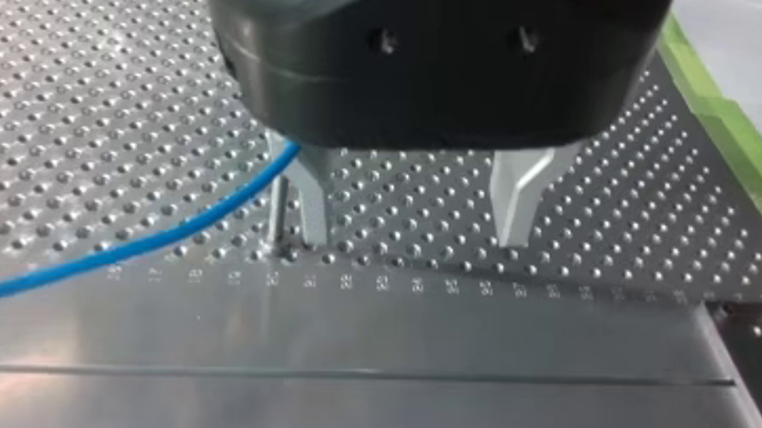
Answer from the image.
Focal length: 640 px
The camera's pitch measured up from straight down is 44 degrees.
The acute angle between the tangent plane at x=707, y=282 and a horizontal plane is 0 degrees.
